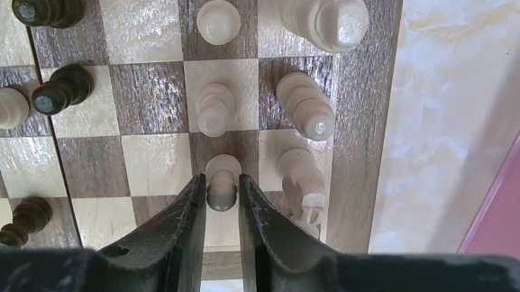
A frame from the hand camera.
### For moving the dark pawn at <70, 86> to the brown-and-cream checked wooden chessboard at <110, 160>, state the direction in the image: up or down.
down

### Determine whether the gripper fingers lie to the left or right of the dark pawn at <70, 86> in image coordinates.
right

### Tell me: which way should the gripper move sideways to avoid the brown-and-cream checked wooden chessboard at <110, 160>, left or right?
right

